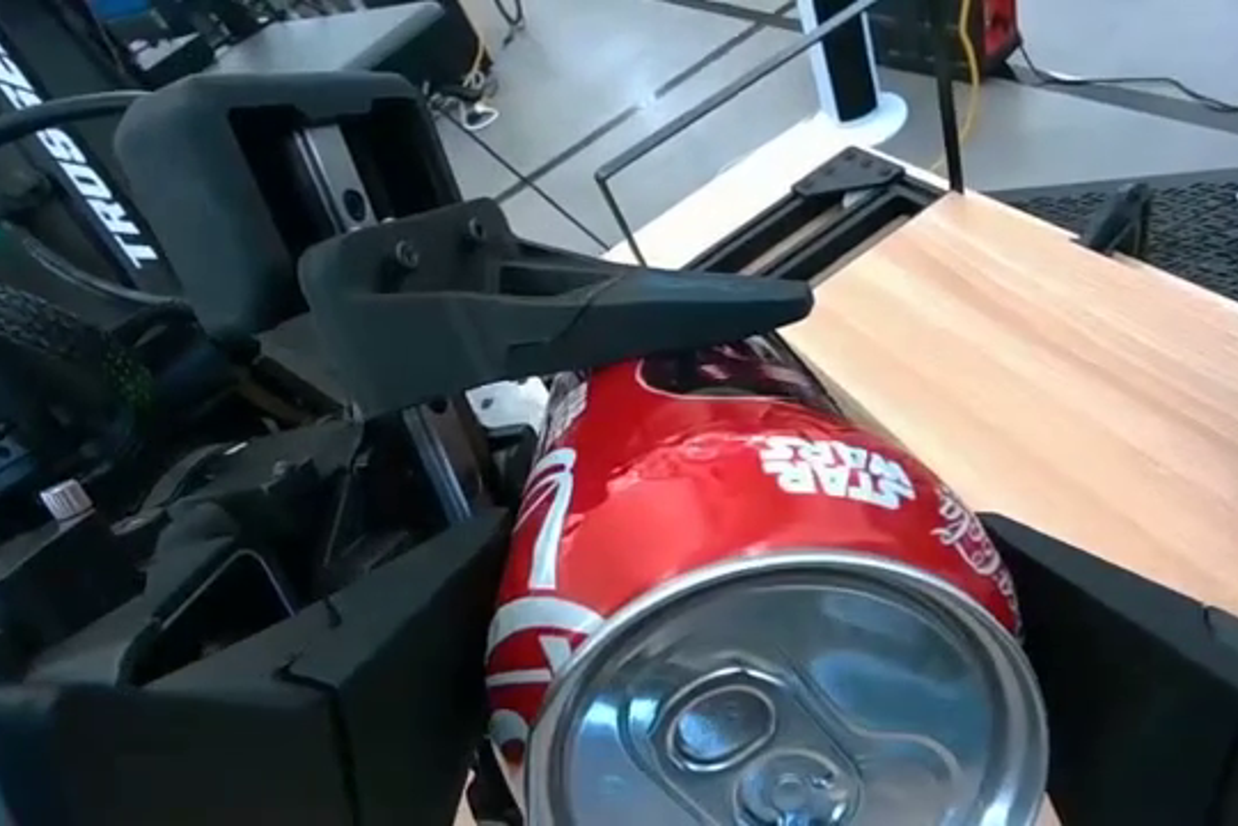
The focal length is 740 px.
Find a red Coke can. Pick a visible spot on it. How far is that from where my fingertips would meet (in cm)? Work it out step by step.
Where the fingertips would meet: pixel (746, 542), depth ≈ 10.9 cm
Red Coke can: pixel (759, 668), depth ≈ 7.0 cm
Forward = object depth − fingertip depth = 7.0 − 10.9 = -3.9 cm
Right of the fingertips ≈ -0.2 cm
Down from the fingertips ≈ 0.5 cm
Distance = √(forward² + right² + down²) = √((-3.9)² + (-0.2)² + 0.5²) = 3.9 cm
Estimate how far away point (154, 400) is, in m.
0.190
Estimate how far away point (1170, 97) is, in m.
1.710
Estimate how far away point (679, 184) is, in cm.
224.6
